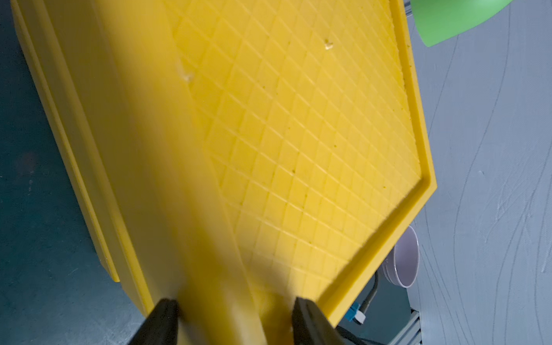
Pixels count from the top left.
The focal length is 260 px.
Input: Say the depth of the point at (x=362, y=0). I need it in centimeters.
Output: 14.4 cm.
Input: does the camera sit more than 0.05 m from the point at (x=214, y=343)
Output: Yes.
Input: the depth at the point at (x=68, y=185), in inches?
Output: 8.3 in.
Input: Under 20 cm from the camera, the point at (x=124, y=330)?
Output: No.
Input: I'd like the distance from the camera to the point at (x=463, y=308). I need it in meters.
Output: 0.685 m.
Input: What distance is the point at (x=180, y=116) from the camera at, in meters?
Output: 0.063 m.
